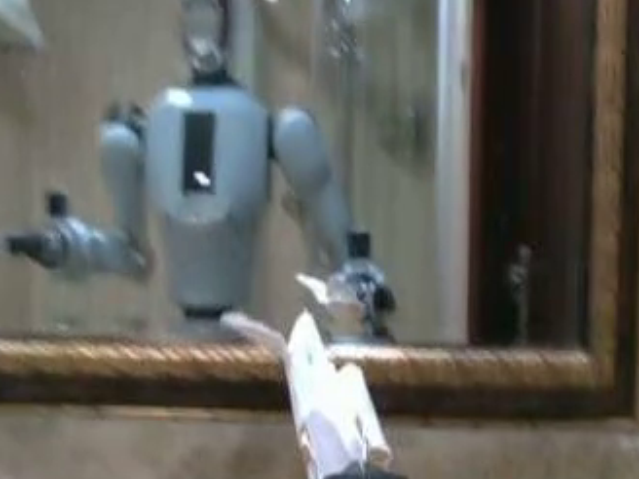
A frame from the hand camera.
Question: How much distance separates the camera from the point at (x=550, y=478)? Roughly is fine. Say it as you would aloud.
Answer: fifty-five centimetres

Question: What is the distance between the point at (x=69, y=234) and the point at (x=152, y=16), measured point to point? Roughly is fine. Say it as you would aloud.
Answer: one hundred sixty-eight centimetres

Question: For this photo, is the point at (x=69, y=234) or the point at (x=223, y=454) closer to the camera?
Answer: the point at (x=223, y=454)

